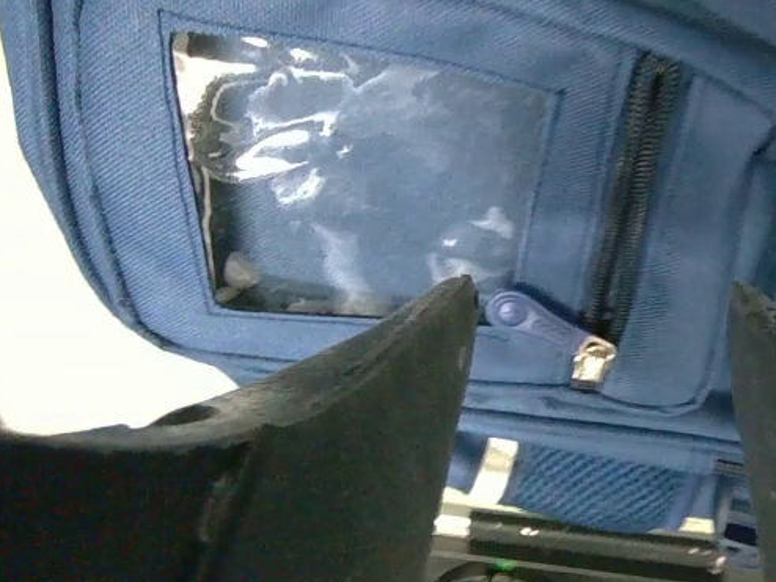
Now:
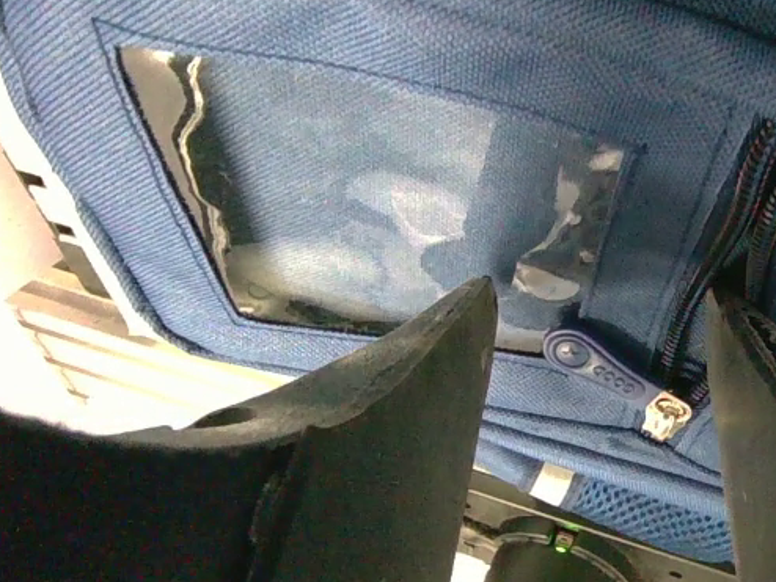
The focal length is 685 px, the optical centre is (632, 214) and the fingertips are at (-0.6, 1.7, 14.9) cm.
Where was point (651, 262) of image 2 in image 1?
[573, 206]
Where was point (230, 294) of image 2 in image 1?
[212, 279]
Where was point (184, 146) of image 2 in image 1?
[204, 124]
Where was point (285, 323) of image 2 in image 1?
[256, 310]
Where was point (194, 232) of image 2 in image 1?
[195, 212]
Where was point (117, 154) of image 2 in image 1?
[144, 133]
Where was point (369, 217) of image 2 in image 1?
[347, 193]
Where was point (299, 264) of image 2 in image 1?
[275, 252]
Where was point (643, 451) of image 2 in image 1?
[576, 403]
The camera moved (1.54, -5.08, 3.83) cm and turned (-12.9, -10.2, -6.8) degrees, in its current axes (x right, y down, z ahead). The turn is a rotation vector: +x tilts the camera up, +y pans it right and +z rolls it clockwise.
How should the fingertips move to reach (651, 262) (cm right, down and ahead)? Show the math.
Same point in image 1: (573, 206)
Lens distortion: small
Without the rotation = (573, 206) rotated by (12.9, 10.2, 6.8) degrees = (706, 49)
Shift in y = 49 - 262 = -213 px
Pixels from centre = 49 - 214 = -165 px
Depth = (focal length * move down - pixels from centre * move ahead) / shift = (685 * (-5.08) - (-165) * 3.83) / (-213) = (-3479.8 - (-631.95)) / (-213) = -2847.85 / (-213) = 13.4 cm
Right of the camera = (x - centre x) * depth / focal length = (651 - 632) * 13.4 / 685 = 0.4 cm
Down from the camera = (y - centre y) * depth / focal length = (262 - 214) * 13.4 / 685 = 0.9 cm
From the fingertips = (right, down, depth) - fingertips = (0.4, 0.9, 13.4) - (-0.6, 1.7, 14.9) = (1.0, -0.8, -1.5) cm
Between the fingers? maybe
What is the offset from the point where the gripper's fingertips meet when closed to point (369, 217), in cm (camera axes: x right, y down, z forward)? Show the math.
Same point in image 1: (347, 193)
Lens distortion: small
Without the rotation = (347, 193) rotated by (12.9, 10.2, 6.8) degrees = (487, 14)
Shift in y = 14 - 217 = -203 px
Pixels from centre = 14 - 214 = -200 px
Depth = (focal length * move down - pixels from centre * move ahead) / shift = (685 * (-5.08) - (-200) * 3.83) / (-203) = (-3479.8 - (-766)) / (-203) = -2713.8 / (-203) = 13.4 cm
Right of the camera = (x - centre x) * depth / focal length = (369 - 632) * 13.4 / 685 = -5.1 cm
Down from the camera = (y - centre y) * depth / focal length = (217 - 214) * 13.4 / 685 = 0.1 cm
From the fingertips = (right, down, depth) - fingertips = (-5.1, 0.1, 13.4) - (-0.6, 1.7, 14.9) = (-4.5, -1.6, -1.5) cm
Between the fingers? no
